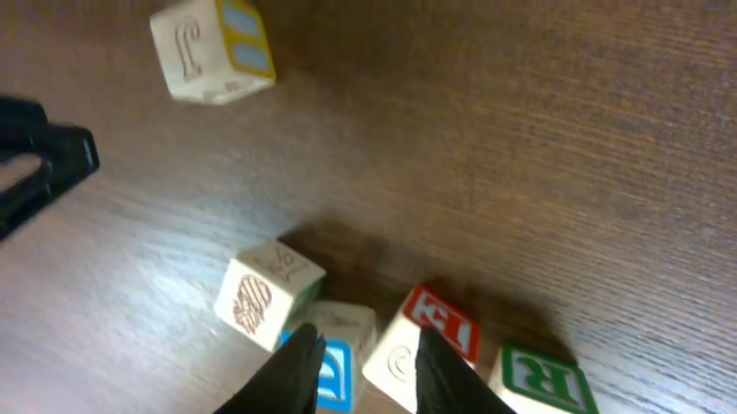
Prompt: Roughly how much farther back than pixel 278,33 is pixel 134,94? Tell me briefly.
Response: About 31 millimetres further away.

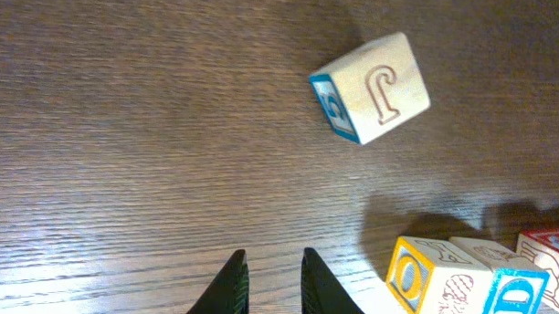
Prompt: Roughly how much farther back than pixel 115,131 is pixel 452,224? Tell me briefly.
Response: About 36 millimetres further away.

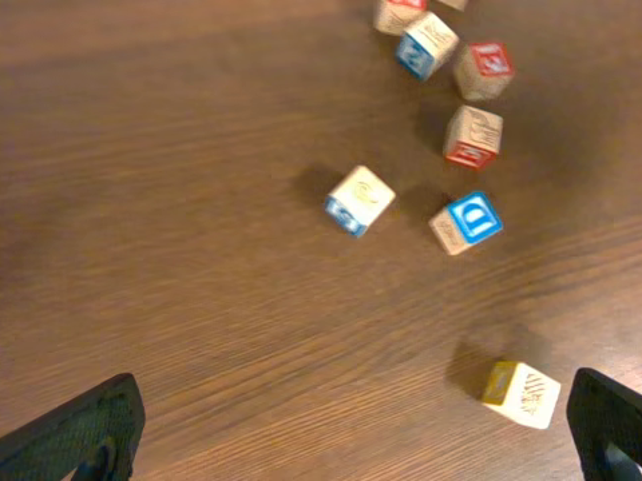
Prompt: Roughly how much farther back than pixel 356,317 is pixel 405,126? Tell me briefly.
Response: About 43 millimetres further away.

